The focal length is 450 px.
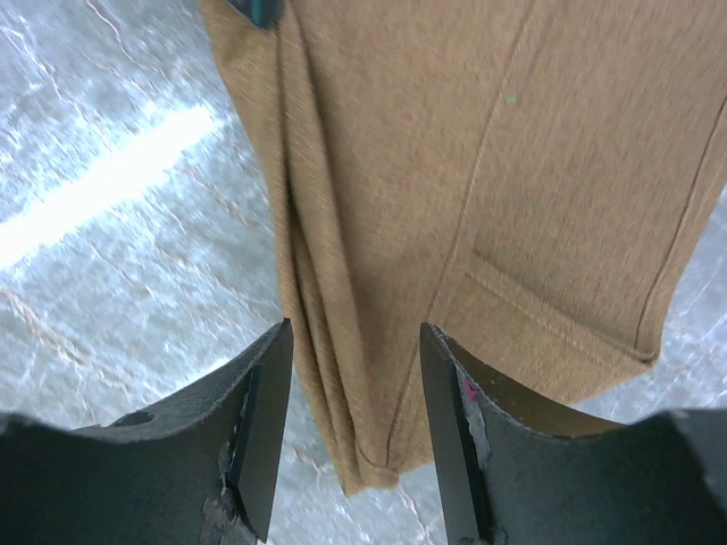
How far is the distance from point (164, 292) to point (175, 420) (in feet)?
0.457

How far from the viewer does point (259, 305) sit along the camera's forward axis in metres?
0.207

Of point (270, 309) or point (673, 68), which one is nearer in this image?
point (270, 309)

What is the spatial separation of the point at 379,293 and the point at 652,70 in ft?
0.608

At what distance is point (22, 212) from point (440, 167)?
184mm

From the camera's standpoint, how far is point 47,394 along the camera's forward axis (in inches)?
7.63

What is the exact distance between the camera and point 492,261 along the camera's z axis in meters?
0.225

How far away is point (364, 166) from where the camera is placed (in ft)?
0.675

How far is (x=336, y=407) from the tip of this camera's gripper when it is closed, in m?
0.068

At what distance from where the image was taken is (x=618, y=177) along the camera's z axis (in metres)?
0.233

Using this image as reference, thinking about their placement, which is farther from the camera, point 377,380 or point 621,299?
point 621,299

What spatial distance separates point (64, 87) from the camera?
0.595ft

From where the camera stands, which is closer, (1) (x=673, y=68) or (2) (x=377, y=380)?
(2) (x=377, y=380)

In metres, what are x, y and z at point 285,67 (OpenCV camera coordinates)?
(-0.031, -0.085, 0.183)

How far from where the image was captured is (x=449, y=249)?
0.713ft

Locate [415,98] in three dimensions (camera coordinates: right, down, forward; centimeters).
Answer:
(2.5, -8.3, 20.8)

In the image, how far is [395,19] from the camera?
20.2 centimetres

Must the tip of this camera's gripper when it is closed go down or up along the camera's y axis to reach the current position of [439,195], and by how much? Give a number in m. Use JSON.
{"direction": "up", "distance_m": 0.058}

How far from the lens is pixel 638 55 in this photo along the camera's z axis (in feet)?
0.746

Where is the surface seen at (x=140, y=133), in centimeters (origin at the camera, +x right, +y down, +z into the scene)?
(-9.5, -6.0, 18.9)

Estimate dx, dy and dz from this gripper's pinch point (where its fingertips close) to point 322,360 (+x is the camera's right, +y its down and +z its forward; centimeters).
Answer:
(-1.6, 1.8, 5.0)

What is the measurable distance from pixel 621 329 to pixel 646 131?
108 mm

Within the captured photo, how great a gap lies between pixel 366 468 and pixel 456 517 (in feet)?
0.398

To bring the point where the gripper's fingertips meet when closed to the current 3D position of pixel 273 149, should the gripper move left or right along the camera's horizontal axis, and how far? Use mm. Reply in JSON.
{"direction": "left", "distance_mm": 35}

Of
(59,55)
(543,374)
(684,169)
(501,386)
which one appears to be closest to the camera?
(501,386)

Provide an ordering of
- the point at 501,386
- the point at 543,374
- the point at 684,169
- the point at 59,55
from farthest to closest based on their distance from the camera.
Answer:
the point at 684,169
the point at 543,374
the point at 59,55
the point at 501,386

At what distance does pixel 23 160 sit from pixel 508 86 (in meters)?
0.219
